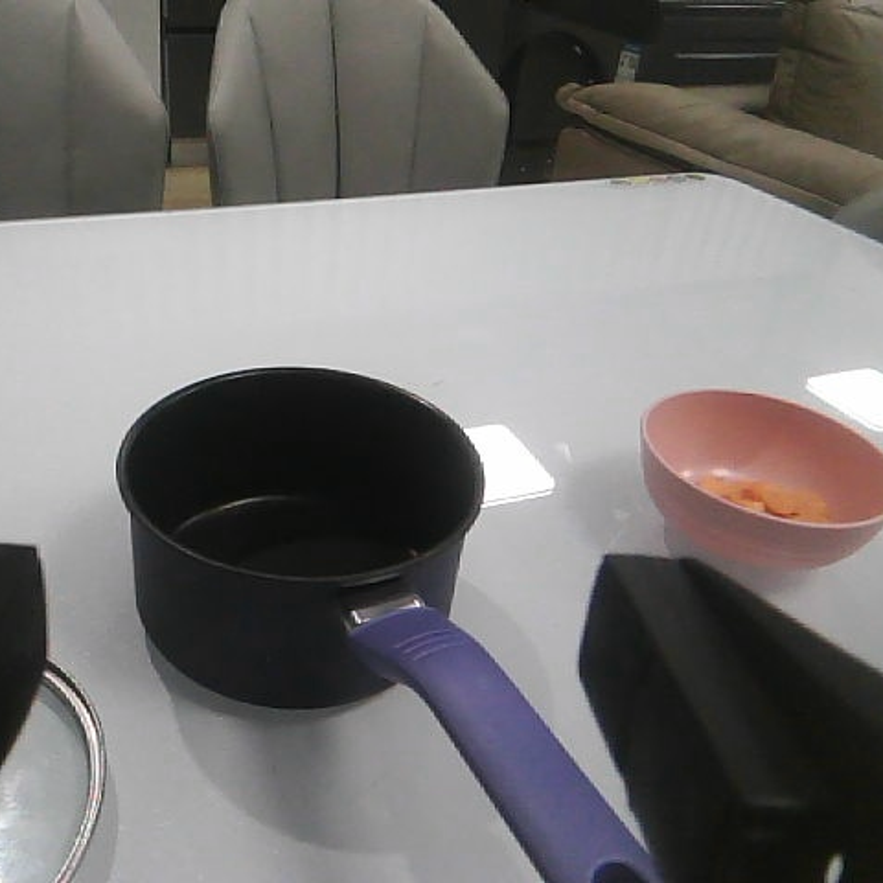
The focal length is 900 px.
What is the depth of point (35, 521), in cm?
50.4
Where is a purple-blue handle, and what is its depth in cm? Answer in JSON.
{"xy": [495, 738], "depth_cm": 28.2}
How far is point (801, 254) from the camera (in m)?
0.934
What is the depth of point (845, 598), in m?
0.488
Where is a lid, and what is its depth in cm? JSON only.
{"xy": [65, 773], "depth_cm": 37.3}
